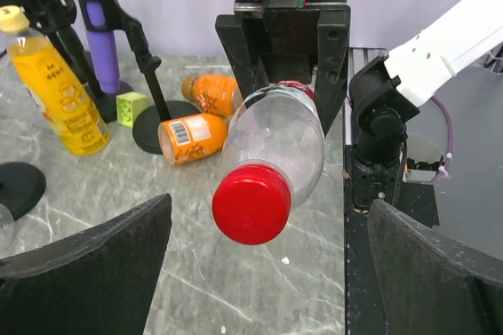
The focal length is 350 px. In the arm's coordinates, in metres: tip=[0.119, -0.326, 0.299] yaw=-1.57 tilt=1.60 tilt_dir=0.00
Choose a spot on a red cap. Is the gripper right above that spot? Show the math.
Red cap: at (251, 203)
Where the gripper would land: (269, 206)
Error right in the picture ~ -0.006 m
Error up in the picture ~ -0.008 m
Picture right, in the arm's axes = (cos(yaw), sin(yaw)) = (cos(-1.57), sin(-1.57)) = (0.001, -1.000)
Picture up, in the arm's axes = (-sin(yaw), cos(yaw)) = (1.000, 0.001)
Move = error right * picture right + error up * picture up = -0.006 * (0.001, -1.000) + (-0.008) * (1.000, 0.001) = (-0.008, 0.006) m
Goal = tip + move = (0.119, -0.326) + (-0.008, 0.006) = (0.111, -0.320) m
Distance to move = sqrt((-0.008)**2 + 0.006**2) = 0.010 m
Lined up (within 0.02 m)? 0.010 < 0.02, so yes
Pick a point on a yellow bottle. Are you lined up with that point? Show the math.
Yellow bottle: at (62, 99)
Where the gripper would land: (269, 206)
Error right in the picture ~ -0.299 m
Error up in the picture ~ 0.282 m
Picture right, in the arm's axes = (cos(yaw), sin(yaw)) = (cos(-1.57), sin(-1.57)) = (0.001, -1.000)
Picture up, in the arm's axes = (-sin(yaw), cos(yaw)) = (1.000, 0.001)
Move = error right * picture right + error up * picture up = -0.299 * (0.001, -1.000) + 0.282 * (1.000, 0.001) = (0.282, 0.299) m
Goal = tip + move = (0.119, -0.326) + (0.282, 0.299) = (0.401, -0.027) m
Distance to move = sqrt(0.282**2 + 0.299**2) = 0.411 m
Lined up (within 0.02 m)? 0.411 >= 0.02, so no
